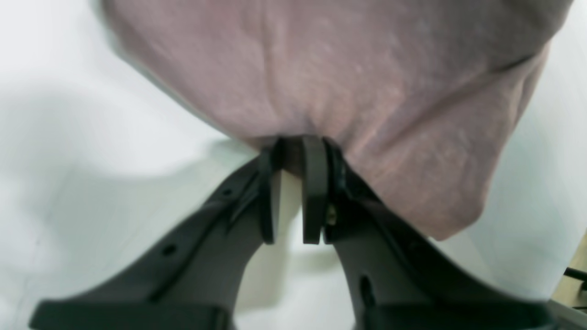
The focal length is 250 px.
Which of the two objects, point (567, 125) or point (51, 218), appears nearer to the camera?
point (51, 218)

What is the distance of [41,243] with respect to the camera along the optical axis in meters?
0.100

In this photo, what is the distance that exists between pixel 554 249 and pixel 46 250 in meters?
0.287

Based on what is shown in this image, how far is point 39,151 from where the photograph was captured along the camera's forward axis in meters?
0.098

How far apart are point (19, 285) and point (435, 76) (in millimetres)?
209

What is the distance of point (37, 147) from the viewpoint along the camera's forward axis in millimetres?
97

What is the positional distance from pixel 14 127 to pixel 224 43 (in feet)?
0.290

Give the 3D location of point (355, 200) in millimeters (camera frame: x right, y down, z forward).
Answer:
(18, 10, 79)

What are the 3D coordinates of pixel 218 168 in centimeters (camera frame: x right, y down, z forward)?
(-3.6, 0.0, 11.2)

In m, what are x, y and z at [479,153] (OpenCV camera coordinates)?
(0.097, -0.007, 0.132)

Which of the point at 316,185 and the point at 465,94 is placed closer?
the point at 316,185

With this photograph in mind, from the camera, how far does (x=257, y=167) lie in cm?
9.5

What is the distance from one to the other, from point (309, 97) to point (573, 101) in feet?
0.575

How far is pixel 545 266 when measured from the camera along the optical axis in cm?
16.7

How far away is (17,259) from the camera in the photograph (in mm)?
98

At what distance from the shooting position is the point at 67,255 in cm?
10.2

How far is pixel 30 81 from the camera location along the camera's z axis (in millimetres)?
95

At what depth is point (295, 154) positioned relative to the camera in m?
0.113

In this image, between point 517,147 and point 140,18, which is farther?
point 517,147

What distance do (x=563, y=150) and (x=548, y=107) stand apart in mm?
31

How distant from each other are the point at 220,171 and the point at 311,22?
7.8cm
